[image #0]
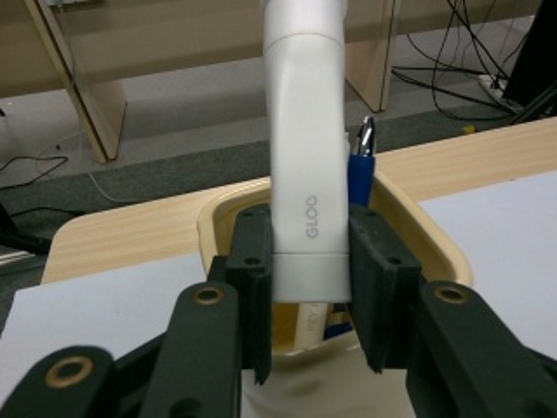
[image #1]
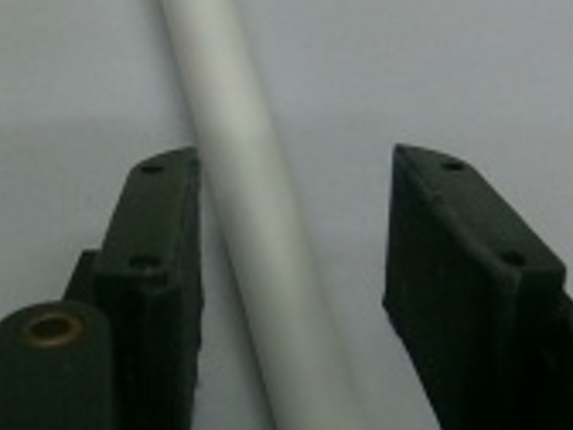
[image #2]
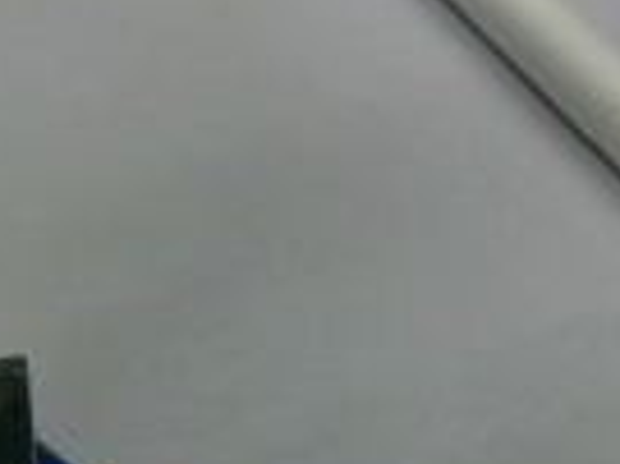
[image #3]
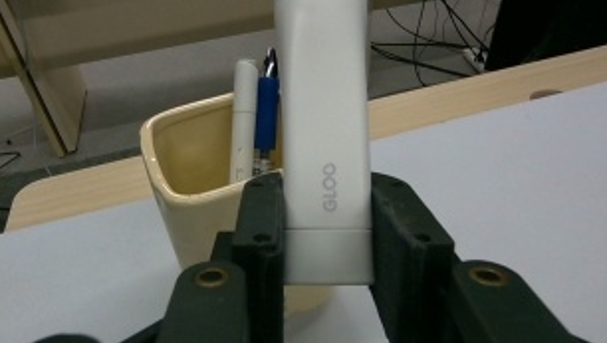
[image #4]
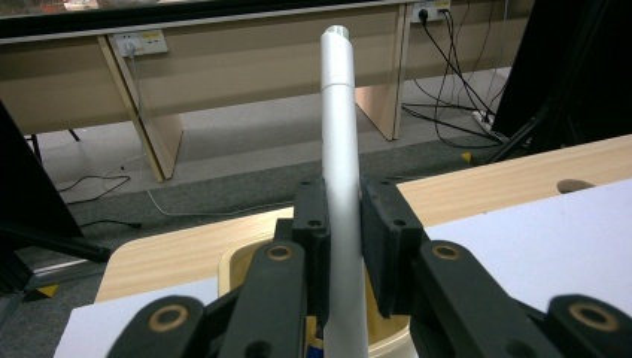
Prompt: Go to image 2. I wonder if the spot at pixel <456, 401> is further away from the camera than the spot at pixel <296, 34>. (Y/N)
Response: N.

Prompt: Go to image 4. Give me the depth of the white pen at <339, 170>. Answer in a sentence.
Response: It's roughly 0.10 m from the lens.

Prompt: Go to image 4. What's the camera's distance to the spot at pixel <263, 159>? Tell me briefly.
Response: Roughly 1.70 m.

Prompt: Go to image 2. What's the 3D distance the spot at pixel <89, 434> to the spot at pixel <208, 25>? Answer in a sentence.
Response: I'd say 0.08 m.

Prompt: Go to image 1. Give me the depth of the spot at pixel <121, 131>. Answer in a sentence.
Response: The camera is 0.13 m from the spot at pixel <121, 131>.

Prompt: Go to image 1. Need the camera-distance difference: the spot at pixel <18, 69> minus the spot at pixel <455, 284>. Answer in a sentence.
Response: The spot at pixel <18, 69> is 0.05 m farther back.

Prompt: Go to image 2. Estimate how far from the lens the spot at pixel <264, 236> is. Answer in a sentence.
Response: It's roughly 0.16 m from the lens.

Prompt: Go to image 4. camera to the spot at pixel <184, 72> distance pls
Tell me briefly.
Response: Close to 1.35 m.

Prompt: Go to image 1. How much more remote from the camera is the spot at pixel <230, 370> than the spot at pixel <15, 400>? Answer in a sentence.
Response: The spot at pixel <230, 370> is farther by 0.06 m.

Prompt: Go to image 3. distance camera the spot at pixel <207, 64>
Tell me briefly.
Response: Estimated at 2.14 m.

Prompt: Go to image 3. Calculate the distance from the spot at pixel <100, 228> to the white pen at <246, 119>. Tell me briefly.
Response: Close to 0.17 m.

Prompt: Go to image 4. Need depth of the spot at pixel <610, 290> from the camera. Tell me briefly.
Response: Roughly 0.26 m.

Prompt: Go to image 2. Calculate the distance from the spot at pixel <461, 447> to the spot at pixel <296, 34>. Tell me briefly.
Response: About 0.08 m apart.

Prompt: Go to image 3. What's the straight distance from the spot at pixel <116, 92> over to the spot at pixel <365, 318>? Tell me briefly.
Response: Roughly 2.00 m in a straight line.

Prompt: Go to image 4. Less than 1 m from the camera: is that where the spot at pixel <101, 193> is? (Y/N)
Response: N.

